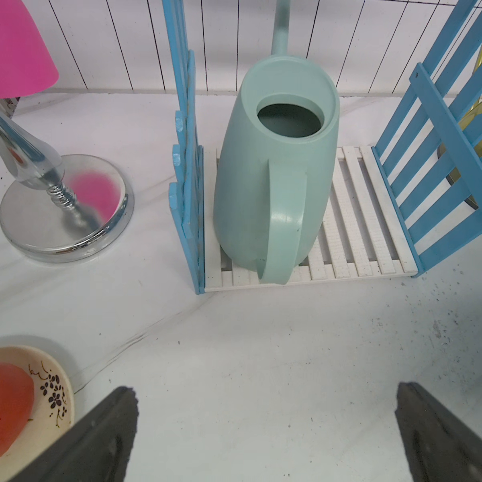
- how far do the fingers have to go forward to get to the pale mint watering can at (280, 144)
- Around 14.0 cm forward.
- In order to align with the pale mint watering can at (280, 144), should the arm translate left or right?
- From what I can see, right.
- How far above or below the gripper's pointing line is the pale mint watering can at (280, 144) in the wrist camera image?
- Just 5.8 cm up.
